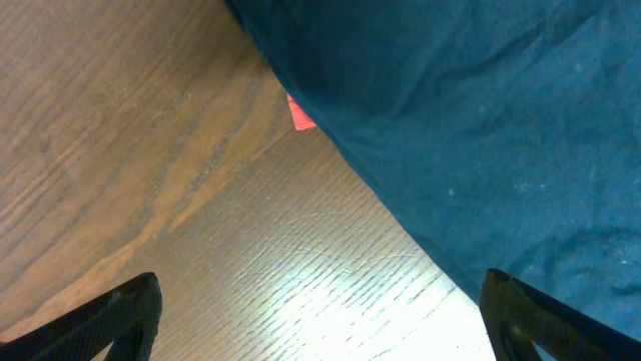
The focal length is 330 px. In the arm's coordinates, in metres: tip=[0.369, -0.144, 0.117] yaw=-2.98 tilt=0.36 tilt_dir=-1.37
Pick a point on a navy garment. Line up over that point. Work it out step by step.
Navy garment: pixel (471, 96)
Going straight down, the gripper lands at: (321, 218)
Error right in the picture ≈ 0.094 m
Error up in the picture ≈ 0.079 m
Picture right, in the arm's axes = (cos(yaw), sin(yaw)) = (cos(-2.98), sin(-2.98)) = (-0.987, -0.161)
Picture up, in the arm's axes = (-sin(yaw), cos(yaw)) = (0.161, -0.987)
Move = error right × picture right + error up × picture up = 0.094 × (-0.987, -0.161) + 0.079 × (0.161, -0.987) = (-0.080, -0.093) m
Target = tip + move = (0.369, -0.144) + (-0.080, -0.093) = (0.289, -0.237) m
Distance to move = √((-0.080)² + (-0.093)²) = 0.123 m
Lined up before moving (within 0.02 m)? 0.123 ≥ 0.02, so no
